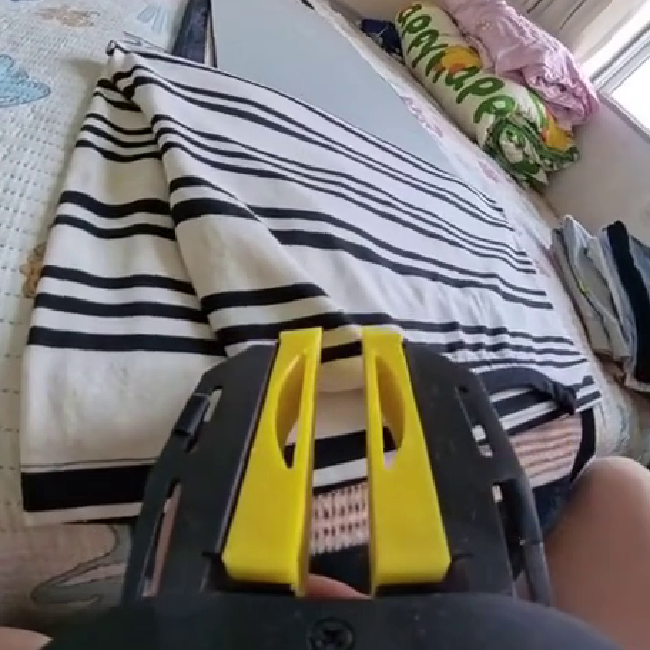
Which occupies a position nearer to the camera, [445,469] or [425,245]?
[445,469]

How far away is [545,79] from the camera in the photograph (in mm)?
1260

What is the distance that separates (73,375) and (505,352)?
331mm

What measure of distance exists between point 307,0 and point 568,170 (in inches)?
54.48

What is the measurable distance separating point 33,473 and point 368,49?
66.26 inches

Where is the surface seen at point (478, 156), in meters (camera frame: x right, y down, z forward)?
(0.504, -0.561, 1.197)

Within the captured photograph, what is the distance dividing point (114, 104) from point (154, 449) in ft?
0.895

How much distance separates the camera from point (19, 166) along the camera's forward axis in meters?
0.189

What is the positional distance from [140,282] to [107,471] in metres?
0.091

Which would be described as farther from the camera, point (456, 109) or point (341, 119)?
point (456, 109)

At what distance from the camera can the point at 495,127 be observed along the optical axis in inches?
52.97

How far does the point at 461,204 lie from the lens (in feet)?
1.686

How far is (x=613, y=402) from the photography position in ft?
1.840

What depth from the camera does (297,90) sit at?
47.3cm

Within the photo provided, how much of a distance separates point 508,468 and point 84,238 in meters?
0.209

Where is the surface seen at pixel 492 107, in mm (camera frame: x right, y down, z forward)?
(618, -812, 1282)

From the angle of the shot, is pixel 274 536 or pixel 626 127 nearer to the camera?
pixel 274 536

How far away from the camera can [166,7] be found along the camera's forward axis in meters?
0.469

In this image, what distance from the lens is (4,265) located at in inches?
5.96

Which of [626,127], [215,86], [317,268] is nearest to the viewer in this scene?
[317,268]

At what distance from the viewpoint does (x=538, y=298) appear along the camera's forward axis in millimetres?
481

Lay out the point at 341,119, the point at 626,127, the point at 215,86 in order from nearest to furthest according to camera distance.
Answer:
the point at 215,86, the point at 341,119, the point at 626,127

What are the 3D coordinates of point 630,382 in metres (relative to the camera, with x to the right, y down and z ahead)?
(0.572, 0.109, 0.612)
